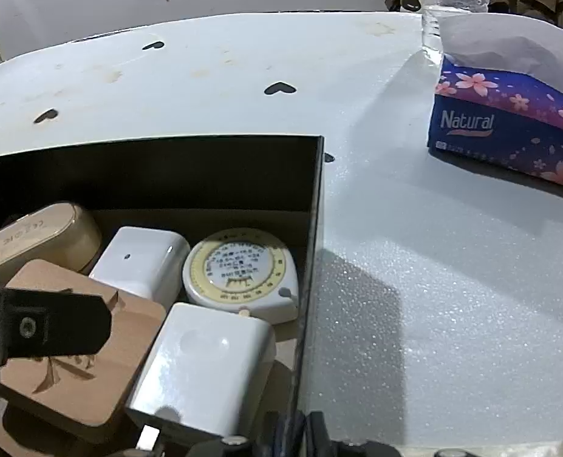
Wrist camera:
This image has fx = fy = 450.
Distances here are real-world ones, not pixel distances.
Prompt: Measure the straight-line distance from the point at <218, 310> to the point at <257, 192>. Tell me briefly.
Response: About 6.6 cm apart.

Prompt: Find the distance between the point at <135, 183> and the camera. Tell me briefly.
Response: The depth is 22.4 cm.

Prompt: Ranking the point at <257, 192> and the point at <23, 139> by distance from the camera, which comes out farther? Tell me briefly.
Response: That would be the point at <23, 139>.

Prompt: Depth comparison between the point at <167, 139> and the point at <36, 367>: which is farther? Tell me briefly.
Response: The point at <167, 139> lies farther out.

